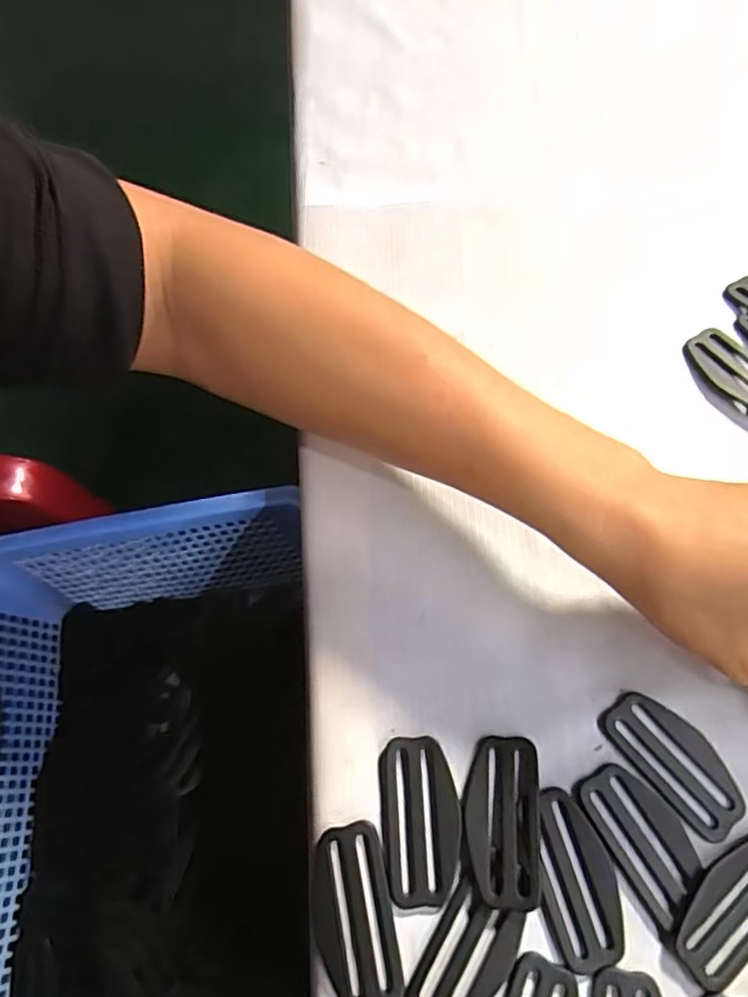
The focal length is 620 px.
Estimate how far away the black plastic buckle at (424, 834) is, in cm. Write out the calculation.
Opposite edges: (416, 738), (425, 909)
True span ≈ 6.7 cm
Span in the image = √((425 − 416)² + (909 − 738)²) = 171 px
Distance from the camera = focal length × true span / span in the image = 620 × 6.7 / 171 = 24.3 cm
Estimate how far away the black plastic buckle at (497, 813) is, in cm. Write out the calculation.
Opposite edges: (501, 737), (501, 911)
True span ≈ 6.7 cm
Span in the image = 911 − 737 = 174 px
Distance from the camera = focal length × true span / span in the image = 620 × 6.7 / 174 = 23.9 cm
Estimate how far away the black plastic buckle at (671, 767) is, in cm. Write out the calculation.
Opposite edges: (616, 699), (736, 824)
True span ≈ 7.0 cm
Span in the image = √((736 − 616)² + (824 − 699)²) = 173 px
Distance from the camera = focal length × true span / span in the image = 620 × 7.0 / 173 = 25.1 cm
